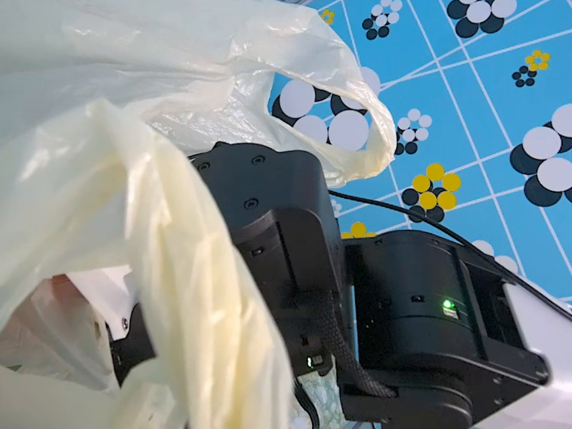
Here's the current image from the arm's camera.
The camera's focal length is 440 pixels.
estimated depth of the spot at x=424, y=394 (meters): 0.208
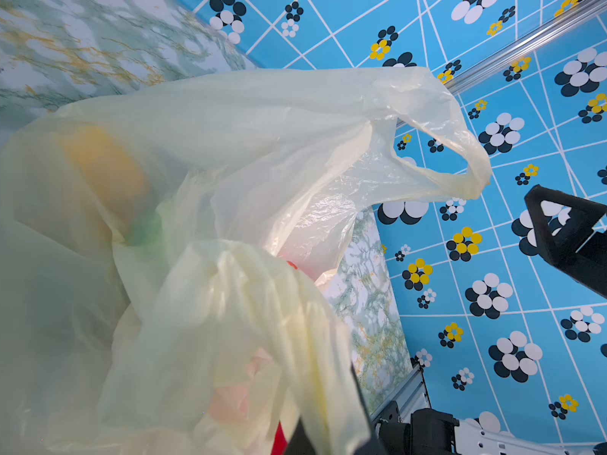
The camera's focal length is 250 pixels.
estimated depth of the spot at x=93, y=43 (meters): 0.319
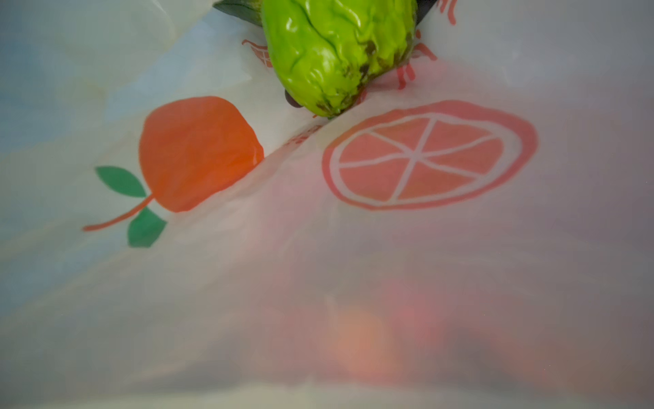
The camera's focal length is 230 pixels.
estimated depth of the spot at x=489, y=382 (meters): 0.038
